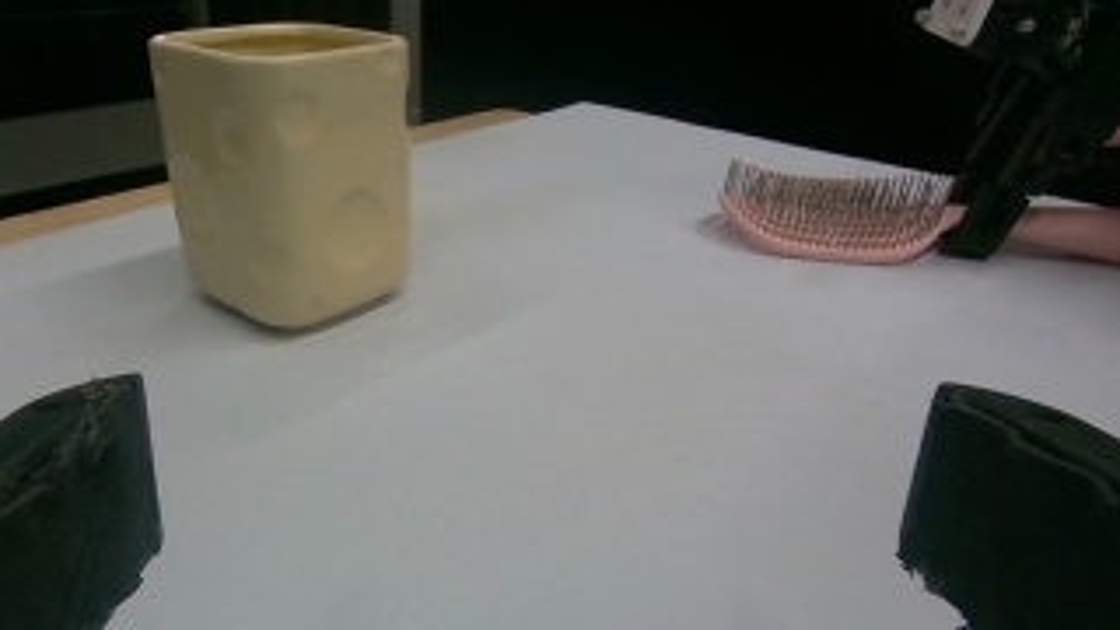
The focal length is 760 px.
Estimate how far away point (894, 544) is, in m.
0.22
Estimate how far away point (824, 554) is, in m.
0.22
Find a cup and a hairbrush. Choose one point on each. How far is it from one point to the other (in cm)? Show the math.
Cup: pixel (285, 169), depth ≈ 27.7 cm
Hairbrush: pixel (824, 215), depth ≈ 42.5 cm
Difference across the image ≈ 27.0 cm
Depth difference = 42.5 - 27.7 = 14.8 cm
Total distance = √(difference across the image² + depth difference²) = √(27.0² + 14.8²) = 30.8 cm
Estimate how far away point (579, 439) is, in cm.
26.2
